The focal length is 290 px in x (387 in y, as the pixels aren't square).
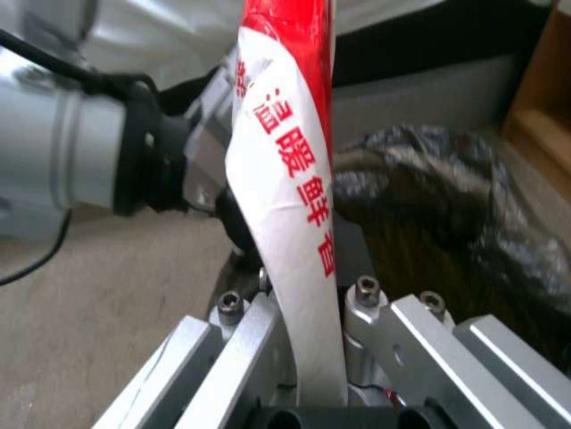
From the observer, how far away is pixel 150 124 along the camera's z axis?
0.23 meters

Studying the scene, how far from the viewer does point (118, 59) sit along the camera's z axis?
0.54 meters

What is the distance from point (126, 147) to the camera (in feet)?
0.71
